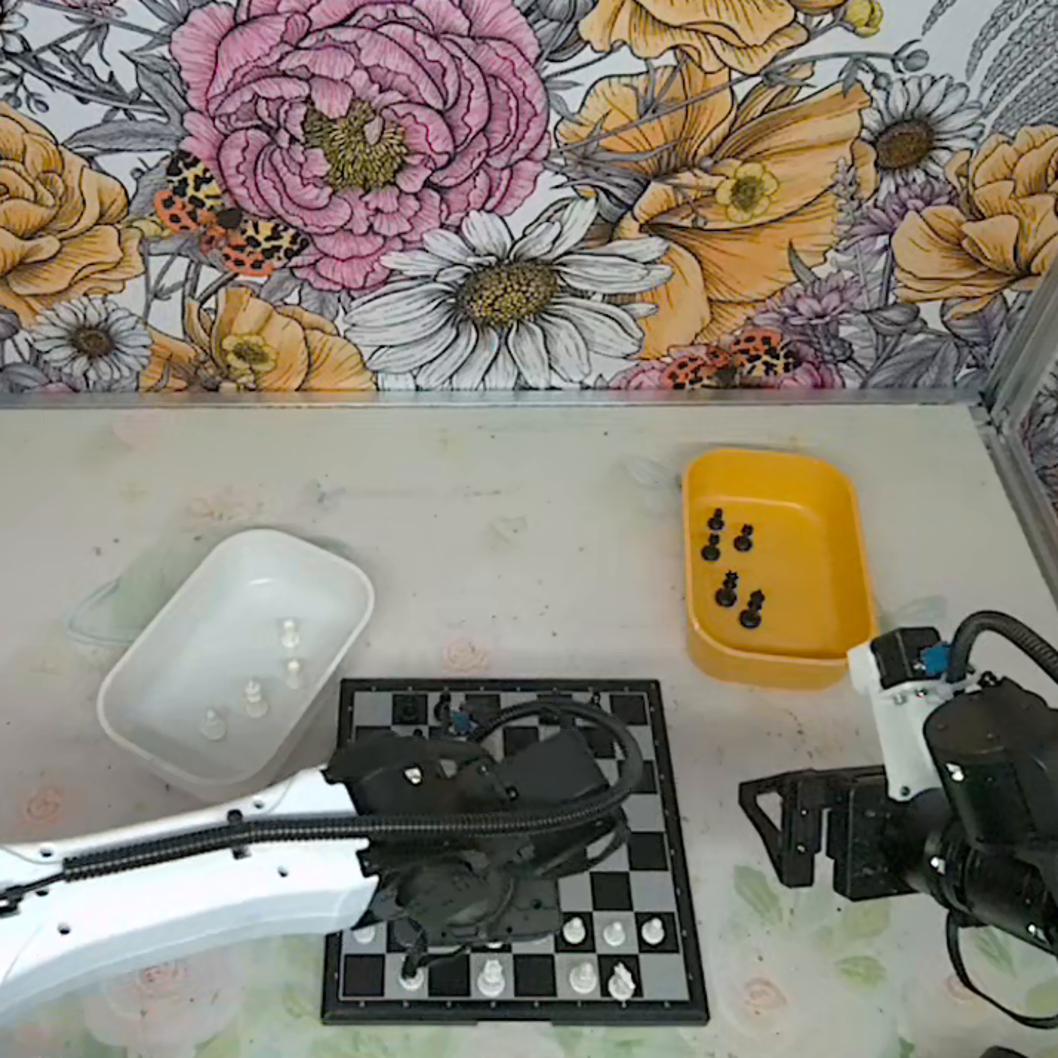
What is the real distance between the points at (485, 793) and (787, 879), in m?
0.187
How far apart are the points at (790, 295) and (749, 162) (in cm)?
18.2
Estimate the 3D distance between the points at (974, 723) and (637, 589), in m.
0.570
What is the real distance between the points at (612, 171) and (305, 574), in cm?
48.1
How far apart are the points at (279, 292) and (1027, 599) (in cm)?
80.9
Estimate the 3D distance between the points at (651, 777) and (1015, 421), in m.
0.681
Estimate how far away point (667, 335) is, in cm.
123.4
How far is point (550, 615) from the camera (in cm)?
106.6
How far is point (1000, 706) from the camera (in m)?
0.538
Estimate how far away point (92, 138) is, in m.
1.050
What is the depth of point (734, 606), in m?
1.063
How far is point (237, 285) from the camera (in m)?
1.176
